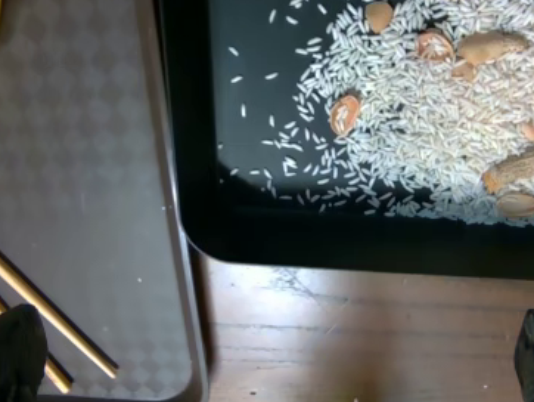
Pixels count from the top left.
Lateral offset direction of the black tray @ <247, 228> relative to the TCP: left or right?

My answer: left.

How far forward, along the gripper's axis, is the black tray @ <247, 228> from the tips of the jaws, in m?

The black tray @ <247, 228> is 0.152 m ahead.

